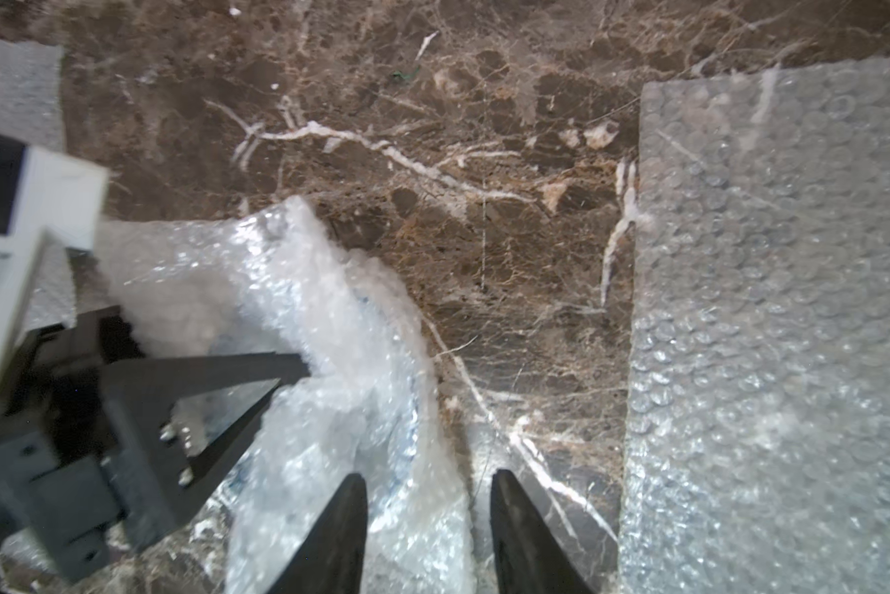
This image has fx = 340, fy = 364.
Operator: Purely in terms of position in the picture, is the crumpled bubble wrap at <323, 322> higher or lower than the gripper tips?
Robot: Higher.
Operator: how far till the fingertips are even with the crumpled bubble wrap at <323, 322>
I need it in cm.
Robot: 8.0 cm.
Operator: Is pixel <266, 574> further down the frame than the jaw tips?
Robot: Yes.
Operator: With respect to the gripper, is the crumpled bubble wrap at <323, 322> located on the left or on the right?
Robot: Left.
